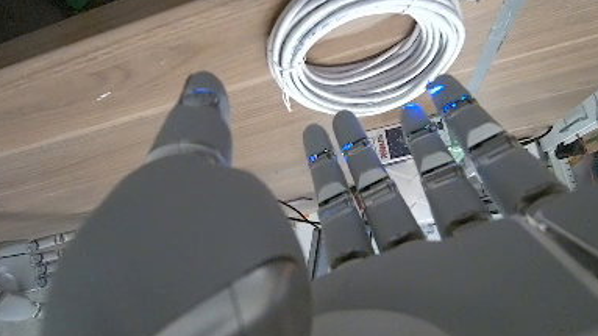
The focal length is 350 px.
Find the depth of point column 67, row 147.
It's roughly 0.424 m from the lens.
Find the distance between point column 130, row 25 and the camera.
It's roughly 0.247 m from the lens.
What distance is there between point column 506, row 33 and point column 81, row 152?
Roughly 0.498 m in a straight line.
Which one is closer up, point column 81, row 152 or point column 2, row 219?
Pretty sure it's point column 81, row 152.
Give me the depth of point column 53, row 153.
0.436 m, roughly.
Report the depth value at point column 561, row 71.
Maybe 0.428 m.
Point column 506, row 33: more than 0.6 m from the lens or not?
No.
